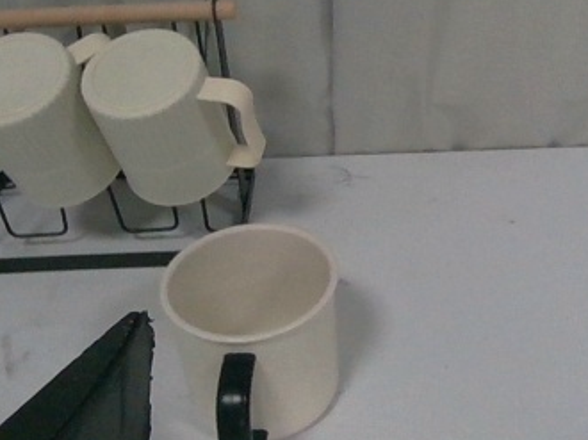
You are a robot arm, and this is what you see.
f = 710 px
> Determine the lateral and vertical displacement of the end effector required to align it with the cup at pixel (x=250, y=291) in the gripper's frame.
It's 7.4 centimeters to the left and 22.1 centimeters down.
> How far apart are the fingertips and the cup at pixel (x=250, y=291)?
I'd put it at 35.0 centimeters.
